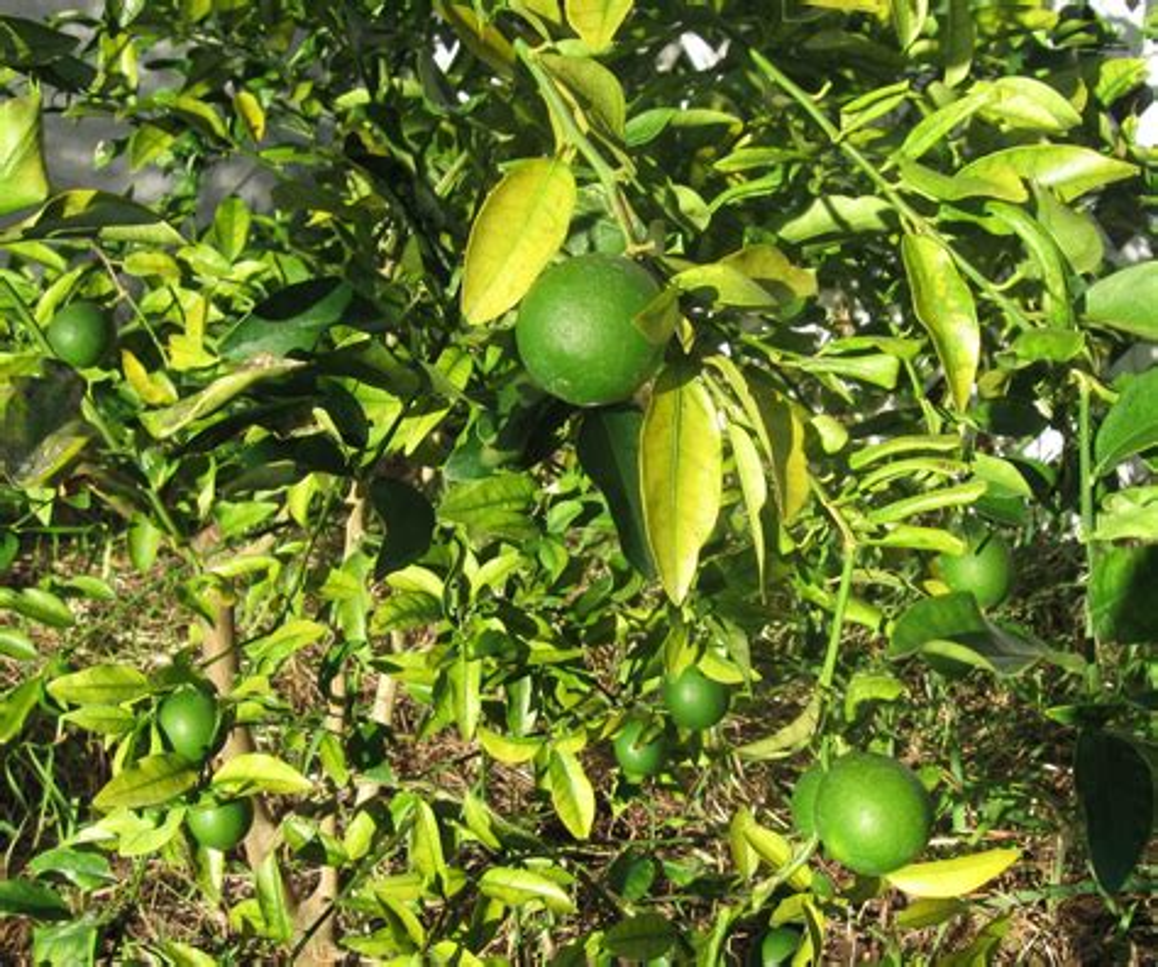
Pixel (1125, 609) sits 96.1 cm from the camera.
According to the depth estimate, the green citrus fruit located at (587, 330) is 84.7 cm from the camera.
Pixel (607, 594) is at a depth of 131.2 cm.
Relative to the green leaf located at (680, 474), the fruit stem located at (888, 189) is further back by 14.7 cm.
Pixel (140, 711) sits 125.2 cm from the camera.
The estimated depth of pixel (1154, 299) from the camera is 97.7 cm.
